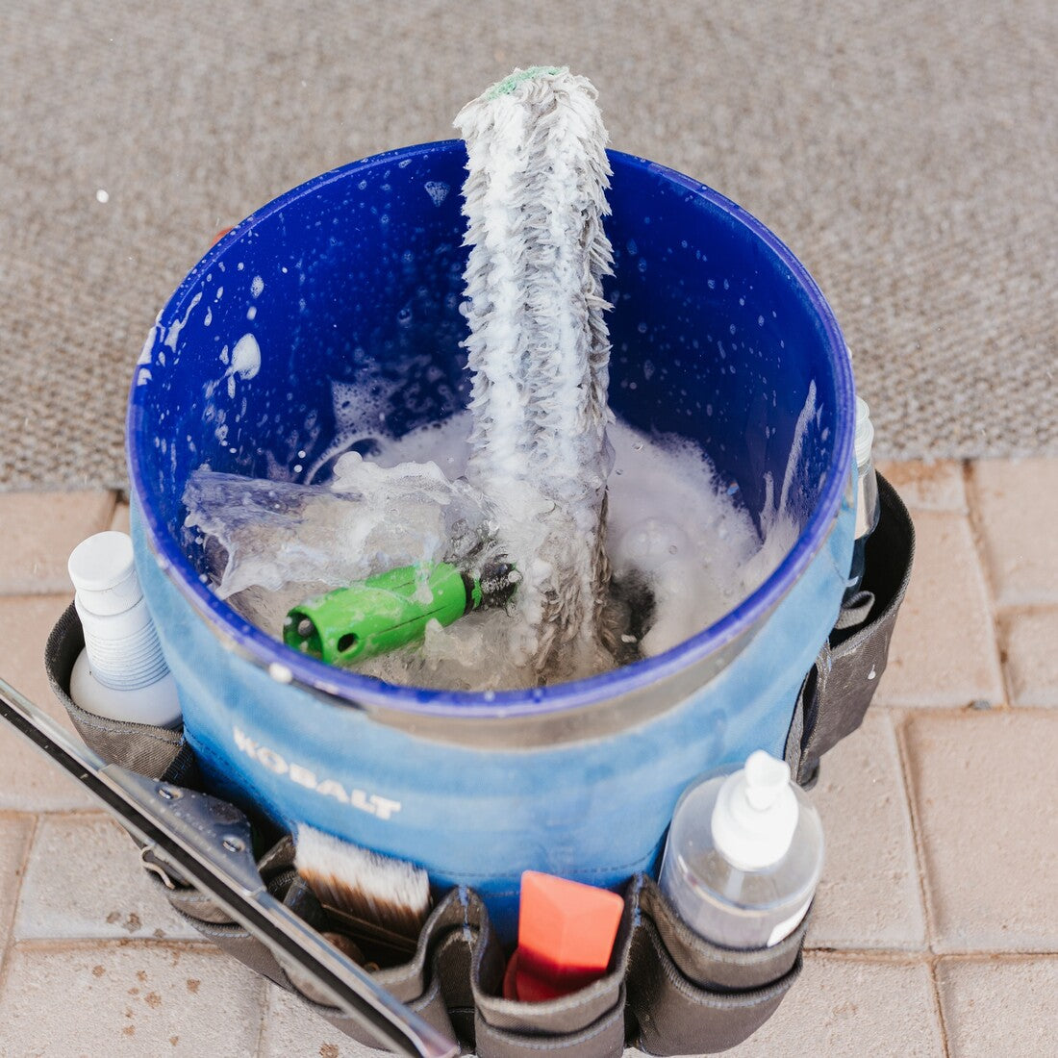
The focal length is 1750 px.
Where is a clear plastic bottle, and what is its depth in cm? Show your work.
Location: (863, 494)
Endpoints: (847, 600), (867, 403)
Size in pixels = √((867 - 847)² + (600 - 403)²) = 198 px
True size ≈ 8.5 cm
Distance from the camera = focal length × true size / size in pixels = 1750 × 8.5 / 198 = 75.1 cm
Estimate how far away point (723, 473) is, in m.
0.80
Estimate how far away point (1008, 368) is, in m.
1.01
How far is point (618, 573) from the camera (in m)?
0.81
